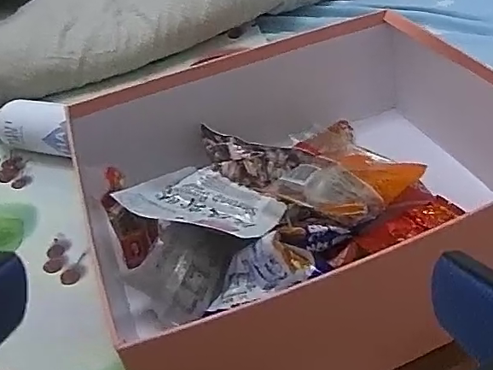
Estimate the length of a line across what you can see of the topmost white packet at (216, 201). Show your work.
Real size ≈ 12.3 cm
Edges: (138, 184), (283, 216)
Size in the image = √((283 - 138)² + (216 - 184)²) = 148 px
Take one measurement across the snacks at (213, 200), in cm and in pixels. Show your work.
Real size ≈ 12.3 cm
Edges: (138, 184), (283, 216)
Size in the image = √((283 - 138)² + (216 - 184)²) = 148 px
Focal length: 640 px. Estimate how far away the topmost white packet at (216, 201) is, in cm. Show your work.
Distance from the camera = focal length × real size / size in the image = 640 × 12.3 / 148 = 53.2 cm
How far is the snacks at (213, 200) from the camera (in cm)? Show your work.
Distance from the camera = focal length × real size / size in the image = 640 × 12.3 / 148 = 53.2 cm
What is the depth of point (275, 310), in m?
0.328
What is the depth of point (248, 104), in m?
0.621
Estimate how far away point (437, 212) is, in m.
0.490
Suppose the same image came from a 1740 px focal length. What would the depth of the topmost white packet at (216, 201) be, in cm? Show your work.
Distance from the camera = focal length × real size / size in the image = 1740 × 12.3 / 148 = 144.6 cm
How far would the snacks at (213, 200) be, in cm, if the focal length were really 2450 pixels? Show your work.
Distance from the camera = focal length × real size / size in the image = 2450 × 12.3 / 148 = 203.6 cm
